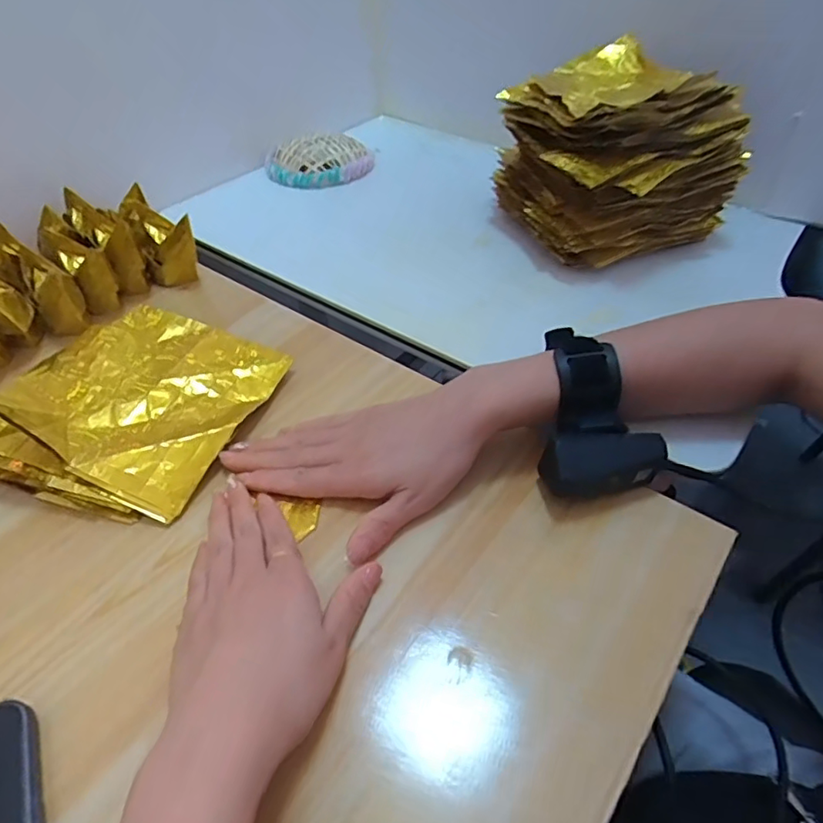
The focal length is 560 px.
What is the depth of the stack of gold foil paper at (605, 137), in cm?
52.5
